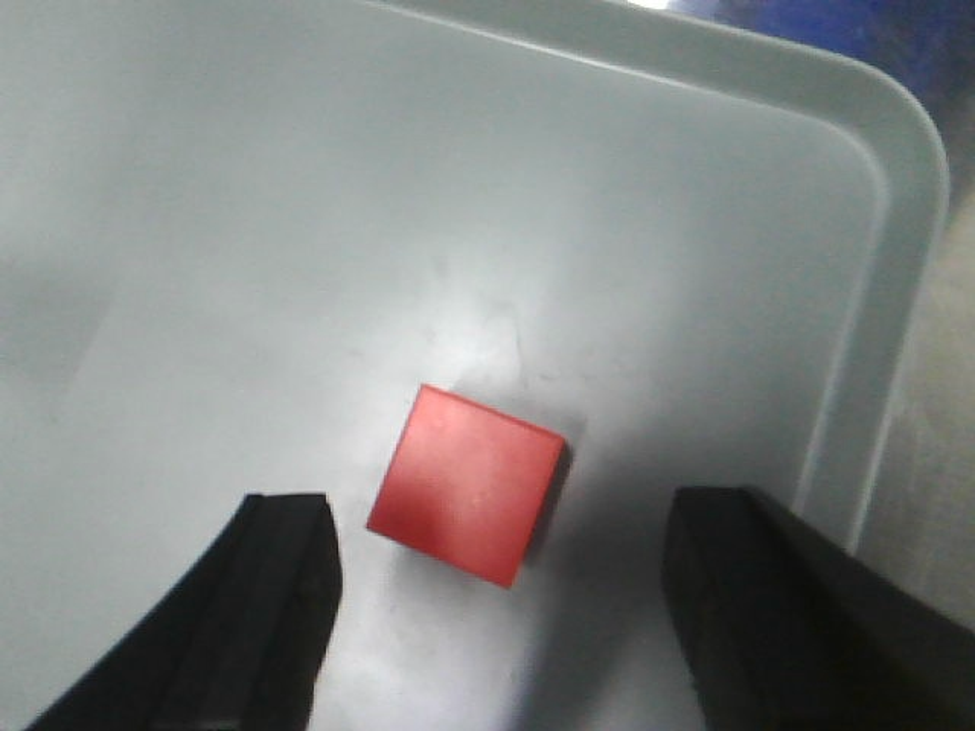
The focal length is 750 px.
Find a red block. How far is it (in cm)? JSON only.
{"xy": [473, 468], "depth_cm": 17.0}
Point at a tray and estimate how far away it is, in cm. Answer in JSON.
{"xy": [637, 229], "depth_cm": 20.9}
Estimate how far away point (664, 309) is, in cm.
20.5
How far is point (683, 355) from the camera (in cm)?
20.3
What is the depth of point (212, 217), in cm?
23.1
